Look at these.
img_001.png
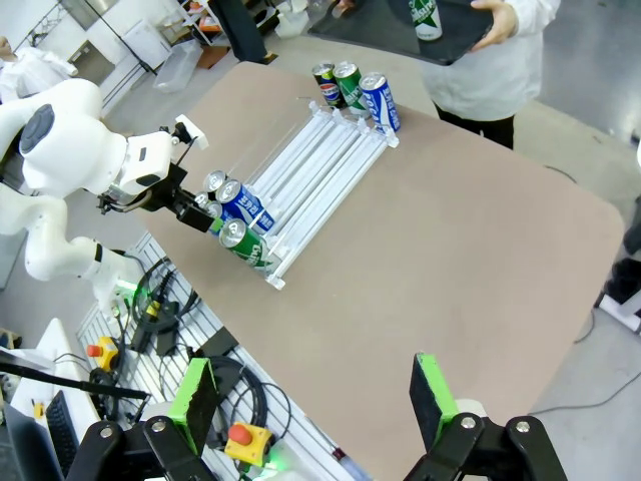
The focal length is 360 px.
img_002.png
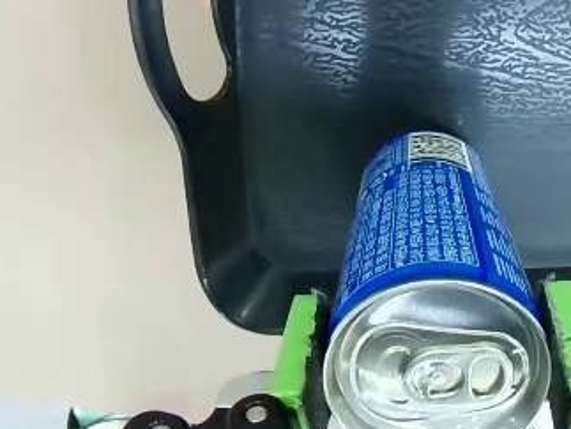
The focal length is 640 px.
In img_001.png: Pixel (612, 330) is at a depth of 111.1 cm.
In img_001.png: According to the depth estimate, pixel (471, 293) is 53.6 cm from the camera.
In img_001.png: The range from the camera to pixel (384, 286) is 59.7 cm.
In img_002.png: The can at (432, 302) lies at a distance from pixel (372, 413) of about 2.7 cm.
